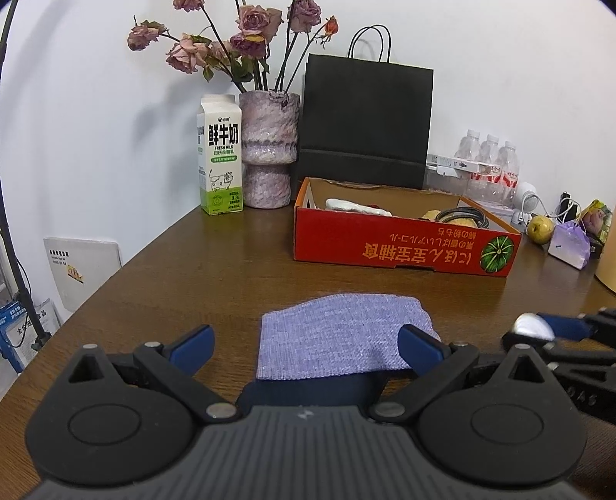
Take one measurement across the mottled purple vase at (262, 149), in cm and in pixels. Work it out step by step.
True size ≈ 10.8 cm
Edges: (241, 149), (297, 149)
Size in the image = 297 - 241 = 56 px
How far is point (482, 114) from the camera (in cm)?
56.0
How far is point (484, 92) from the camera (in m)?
0.536
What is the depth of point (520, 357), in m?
0.075
